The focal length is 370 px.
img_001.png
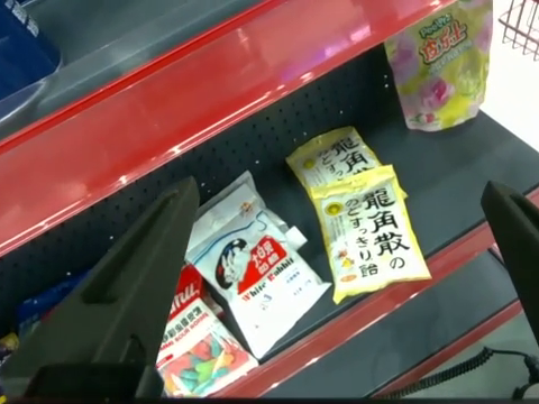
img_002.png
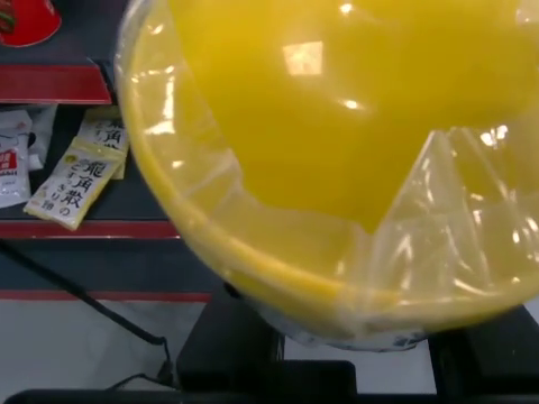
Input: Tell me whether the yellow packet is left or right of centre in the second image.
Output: Left.
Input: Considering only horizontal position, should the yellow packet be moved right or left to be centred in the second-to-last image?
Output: Left.
